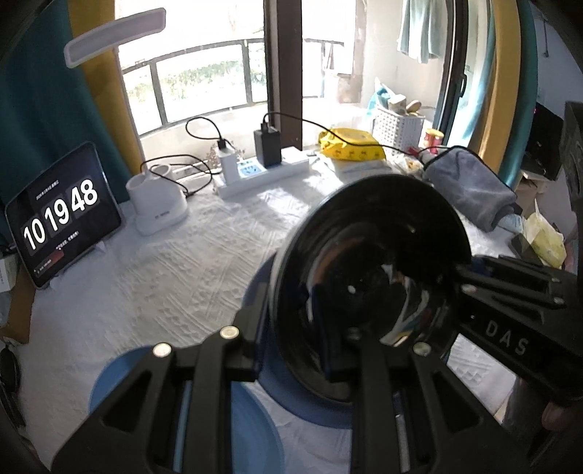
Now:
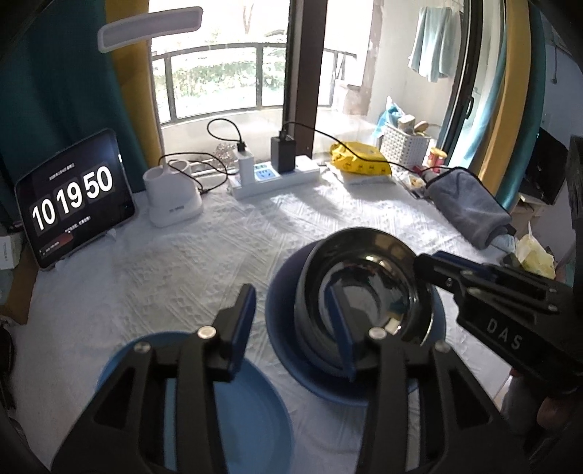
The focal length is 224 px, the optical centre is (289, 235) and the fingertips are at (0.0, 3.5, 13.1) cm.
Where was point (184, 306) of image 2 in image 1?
[171, 316]
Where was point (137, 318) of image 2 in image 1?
[127, 331]
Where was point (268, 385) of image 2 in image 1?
[254, 401]
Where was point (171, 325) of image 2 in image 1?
[159, 336]
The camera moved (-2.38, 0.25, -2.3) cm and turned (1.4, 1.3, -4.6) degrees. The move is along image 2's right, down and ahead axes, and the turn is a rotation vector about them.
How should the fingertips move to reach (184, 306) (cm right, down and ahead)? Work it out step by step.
Same point in image 1: (171, 316)
Lens distortion: too large to triangulate
Depth ~ 24.3 cm
Right of the camera ~ -12.9 cm
Down from the camera ~ 8.7 cm
Offset = (right, down, depth) - fingertips = (-12.9, 8.7, 24.3) - (0.0, 3.5, 13.1) = (-12.9, 5.2, 11.2) cm
Between the fingers? no
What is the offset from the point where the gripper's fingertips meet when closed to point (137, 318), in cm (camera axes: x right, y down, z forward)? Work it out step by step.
Same point in image 1: (127, 331)
Lens distortion: too large to triangulate
Depth ~ 21.9 cm
Right of the camera ~ -19.1 cm
Down from the camera ~ 10.4 cm
Offset = (right, down, depth) - fingertips = (-19.1, 10.4, 21.9) - (0.0, 3.5, 13.1) = (-19.1, 6.9, 8.8) cm
Between the fingers? no
